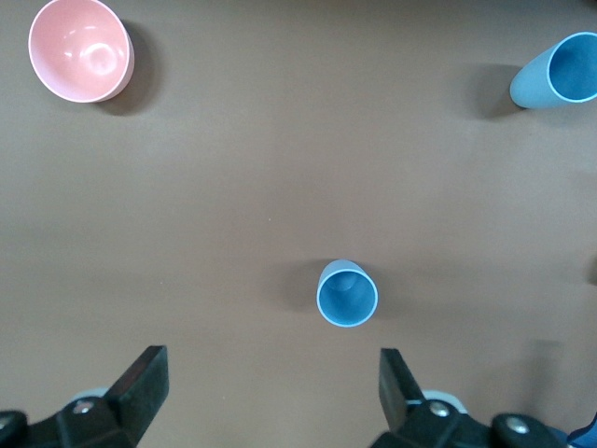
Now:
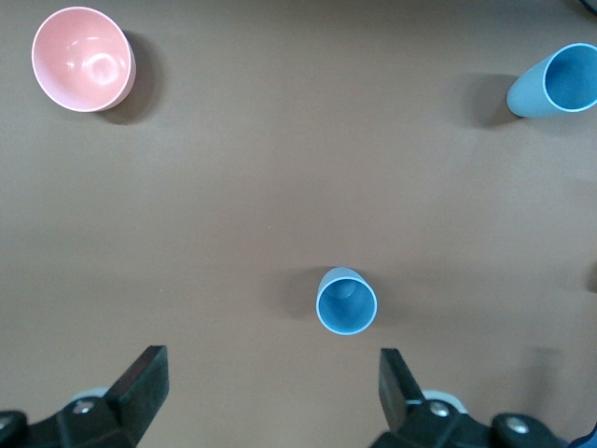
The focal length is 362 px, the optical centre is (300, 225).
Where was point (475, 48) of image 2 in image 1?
[478, 37]
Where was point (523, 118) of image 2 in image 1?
[526, 109]
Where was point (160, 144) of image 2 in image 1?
[160, 135]
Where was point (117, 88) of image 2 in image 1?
[115, 78]
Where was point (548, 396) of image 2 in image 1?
[548, 388]
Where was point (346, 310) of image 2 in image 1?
[347, 302]
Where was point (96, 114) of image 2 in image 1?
[94, 105]
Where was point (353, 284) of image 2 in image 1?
[353, 276]
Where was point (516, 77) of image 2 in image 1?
[519, 67]
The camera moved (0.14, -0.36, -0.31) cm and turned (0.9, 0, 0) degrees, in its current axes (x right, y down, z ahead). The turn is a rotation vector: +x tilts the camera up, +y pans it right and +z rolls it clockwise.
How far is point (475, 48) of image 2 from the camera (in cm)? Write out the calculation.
In image 1: (478, 37)
Lens distortion: small
Without the rotation = (478, 37) rotated by (-0.9, 0, 0) degrees = (477, 44)
Parallax in y = 44 − 48 = -4 px, too small to triangulate
Depth ≈ 51.8 cm
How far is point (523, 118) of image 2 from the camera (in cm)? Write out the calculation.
In image 1: (526, 109)
Lens distortion: small
Without the rotation = (526, 109) rotated by (-0.9, 0, 0) degrees = (525, 115)
Parallax in y = 115 − 118 = -3 px, too small to triangulate
Depth ≈ 52.9 cm
